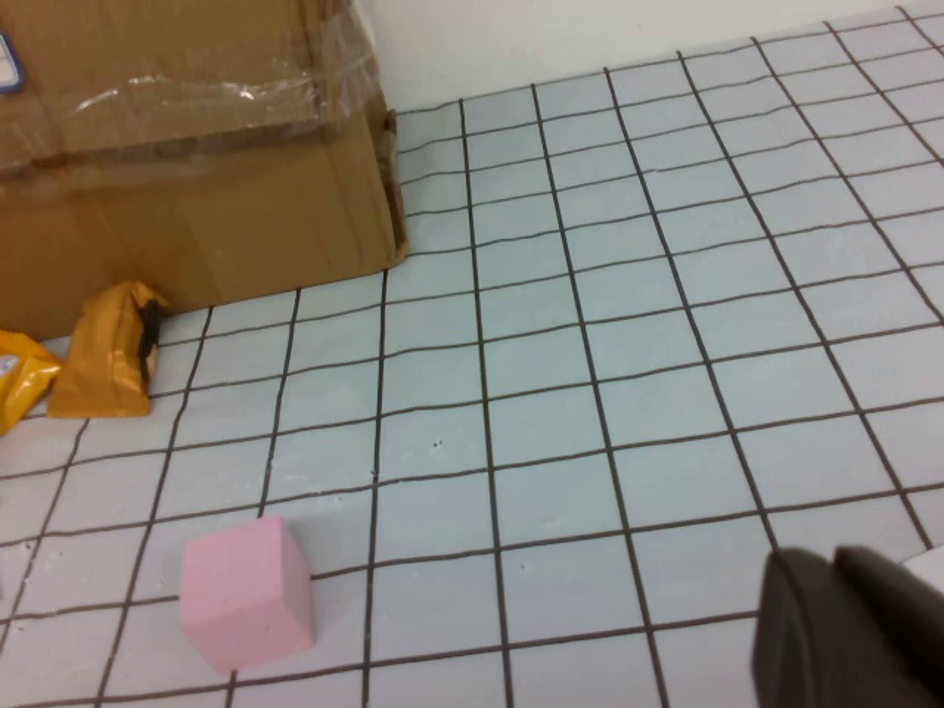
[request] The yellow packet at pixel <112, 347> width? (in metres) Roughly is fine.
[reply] 0.04
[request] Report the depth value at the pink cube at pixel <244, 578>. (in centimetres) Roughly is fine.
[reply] 32
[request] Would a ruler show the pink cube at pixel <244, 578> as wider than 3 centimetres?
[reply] yes
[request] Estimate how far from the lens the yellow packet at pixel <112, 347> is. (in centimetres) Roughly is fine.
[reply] 43
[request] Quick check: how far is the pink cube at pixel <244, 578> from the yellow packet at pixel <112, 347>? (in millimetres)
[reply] 164
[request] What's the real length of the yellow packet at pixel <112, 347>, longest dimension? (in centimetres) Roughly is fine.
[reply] 7
